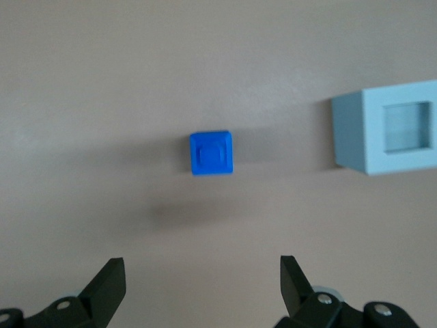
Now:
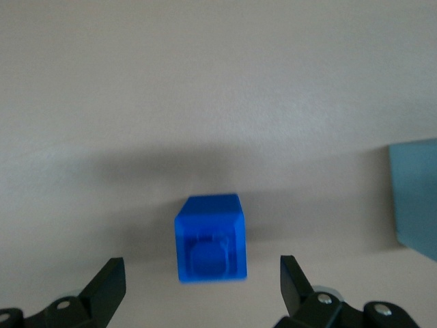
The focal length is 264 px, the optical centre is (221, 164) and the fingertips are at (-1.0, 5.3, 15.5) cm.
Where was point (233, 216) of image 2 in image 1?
[224, 134]
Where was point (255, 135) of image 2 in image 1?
[240, 90]
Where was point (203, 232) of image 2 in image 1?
[207, 142]
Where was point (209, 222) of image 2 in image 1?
[210, 136]
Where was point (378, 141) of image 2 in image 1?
[325, 95]
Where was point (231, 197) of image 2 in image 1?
[223, 131]
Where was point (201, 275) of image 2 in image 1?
[206, 168]
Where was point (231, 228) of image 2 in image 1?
[223, 141]
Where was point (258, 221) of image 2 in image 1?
[242, 149]
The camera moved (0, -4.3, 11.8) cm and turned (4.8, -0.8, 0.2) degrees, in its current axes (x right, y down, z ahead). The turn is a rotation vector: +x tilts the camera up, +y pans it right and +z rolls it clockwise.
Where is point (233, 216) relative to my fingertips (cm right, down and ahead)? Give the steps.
Same point in image 1: (224, 134)
Lens distortion: small
With the camera's turn undone = (224, 134) rotated by (-4.8, 0.8, -0.2) degrees = (228, 156)
Shift in y = 156 - 216 = -60 px
Pixels from centre = 156 - 164 = -8 px
Depth = (focal length * move down - pixels from centre * move ahead) / shift = (264 * (-4.3) - (-8) * 11.8) / (-60) = (-1135.2 - (-94.4)) / (-60) = -1040.8 / (-60) = 17.3 cm
Right of the camera = (x - centre x) * depth / focal length = (233 - 221) * 17.3 / 264 = 0.8 cm
Down from the camera = (y - centre y) * depth / focal length = (216 - 164) * 17.3 / 264 = 3.4 cm
From the fingertips = (right, down, depth) - fingertips = (0.8, 3.4, 17.3) - (-1.0, 5.3, 15.5) = (1.8, -1.9, 1.8) cm
Is that point where the fingertips would close? no
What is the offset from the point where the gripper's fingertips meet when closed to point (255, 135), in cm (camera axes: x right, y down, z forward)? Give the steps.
Same point in image 1: (240, 90)
Lens distortion: small
With the camera's turn undone = (240, 90) rotated by (-4.8, 0.8, -0.2) degrees = (243, 113)
Shift in y = 113 - 135 = -22 px
Pixels from centre = 113 - 164 = -51 px
Depth = (focal length * move down - pixels from centre * move ahead) / shift = (264 * (-4.3) - (-51) * 11.8) / (-22) = (-1135.2 - (-601.8)) / (-22) = -533.4 / (-22) = 24.2 cm
Right of the camera = (x - centre x) * depth / focal length = (255 - 221) * 24.2 / 264 = 3.1 cm
Down from the camera = (y - centre y) * depth / focal length = (135 - 164) * 24.2 / 264 = -2.7 cm
From the fingertips = (right, down, depth) - fingertips = (3.1, -2.7, 24.2) - (-1.0, 5.3, 15.5) = (4.1, -8.0, 8.7) cm
Is that point where the fingertips would close? no
